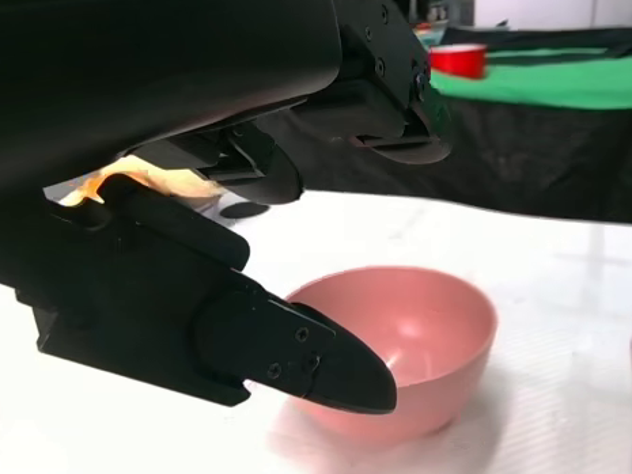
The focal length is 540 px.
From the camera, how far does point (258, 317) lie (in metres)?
0.103

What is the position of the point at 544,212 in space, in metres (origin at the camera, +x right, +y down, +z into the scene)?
(0.320, -0.034, 0.734)

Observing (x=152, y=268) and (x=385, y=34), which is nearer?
(x=152, y=268)

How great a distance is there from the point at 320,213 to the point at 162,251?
482mm

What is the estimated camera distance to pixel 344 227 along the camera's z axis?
0.534 m

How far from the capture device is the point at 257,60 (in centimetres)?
7.5

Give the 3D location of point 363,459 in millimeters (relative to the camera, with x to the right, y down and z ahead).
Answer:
(23, 107, 260)

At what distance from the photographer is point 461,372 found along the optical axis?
0.727 feet

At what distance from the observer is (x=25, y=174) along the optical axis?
2.54 inches

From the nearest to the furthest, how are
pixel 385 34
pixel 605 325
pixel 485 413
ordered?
pixel 385 34
pixel 485 413
pixel 605 325

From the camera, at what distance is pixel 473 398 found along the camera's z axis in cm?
29.1

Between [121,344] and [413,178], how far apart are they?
76.7cm

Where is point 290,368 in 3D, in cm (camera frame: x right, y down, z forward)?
(-0.5, 2.6, 10.8)

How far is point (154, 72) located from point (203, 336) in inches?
1.87

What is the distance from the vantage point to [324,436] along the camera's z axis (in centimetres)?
27.8

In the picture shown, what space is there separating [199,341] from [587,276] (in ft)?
1.255

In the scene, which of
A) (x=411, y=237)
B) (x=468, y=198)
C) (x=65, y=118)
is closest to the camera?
(x=65, y=118)

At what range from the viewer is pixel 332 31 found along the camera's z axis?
86 mm

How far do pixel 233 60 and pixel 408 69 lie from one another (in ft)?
0.196

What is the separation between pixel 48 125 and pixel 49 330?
0.105ft

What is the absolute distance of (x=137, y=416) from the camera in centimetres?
30.8

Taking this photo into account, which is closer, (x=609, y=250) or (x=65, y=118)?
(x=65, y=118)

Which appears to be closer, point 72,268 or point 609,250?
point 72,268
